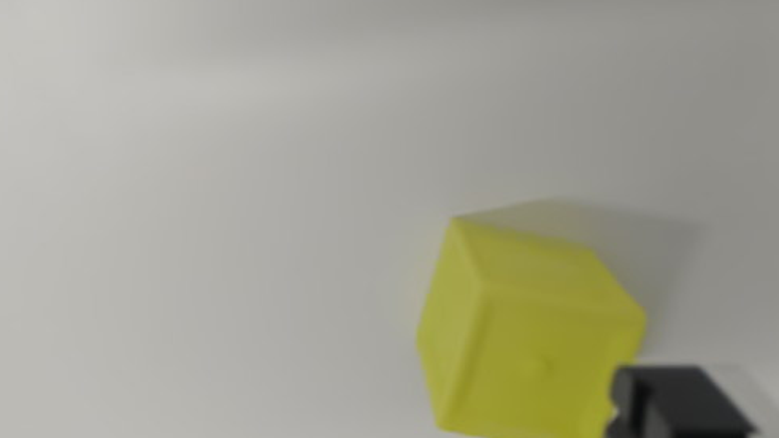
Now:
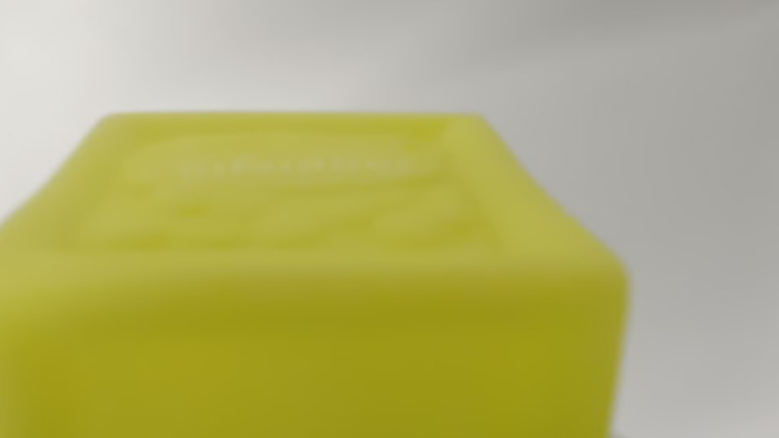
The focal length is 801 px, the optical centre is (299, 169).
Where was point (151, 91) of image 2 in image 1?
[369, 269]
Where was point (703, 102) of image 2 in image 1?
out of view
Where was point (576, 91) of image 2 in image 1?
[729, 343]
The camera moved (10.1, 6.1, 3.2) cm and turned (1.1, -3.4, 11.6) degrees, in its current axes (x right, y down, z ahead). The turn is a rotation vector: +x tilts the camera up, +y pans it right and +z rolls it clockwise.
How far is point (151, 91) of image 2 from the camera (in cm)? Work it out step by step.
In image 1: (369, 269)
Lens distortion: small
With the camera's turn undone = (369, 269) rotated by (-1.1, 3.4, -11.6) degrees = (438, 264)
Shift in x = 438 - 151 = 287 px
Pixels from centre = 438 - 299 = 139 px
Depth = (focal length × move right - pixels from centre × move ahead) / shift = (801 × 10.1 - 139 × 3.2) / 287 = (8090.1 - 444.8) / 287 = 7645.3 / 287 = 26.6 cm
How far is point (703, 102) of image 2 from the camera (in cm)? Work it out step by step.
In image 1: out of view, so can't triangulate
Depth by eye ≈ 26.6 cm
